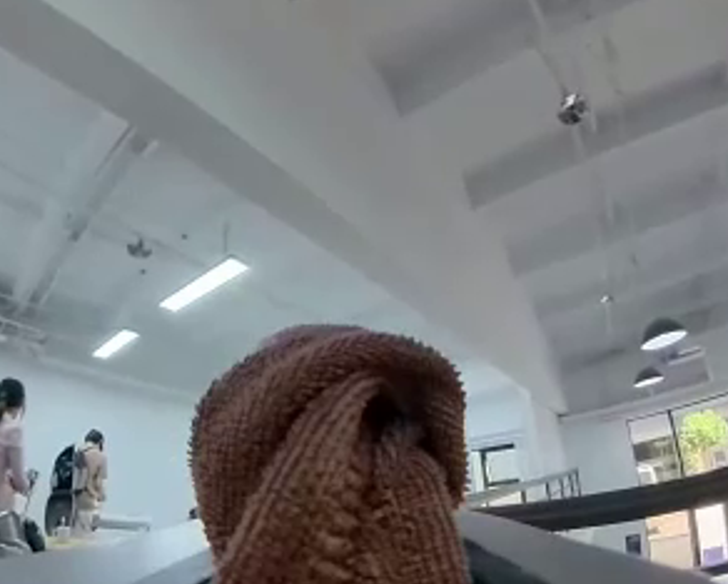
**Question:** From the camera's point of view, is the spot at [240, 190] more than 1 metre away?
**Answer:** Yes.

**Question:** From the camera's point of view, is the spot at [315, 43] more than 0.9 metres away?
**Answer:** Yes.

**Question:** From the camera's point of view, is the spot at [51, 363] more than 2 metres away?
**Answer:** Yes.

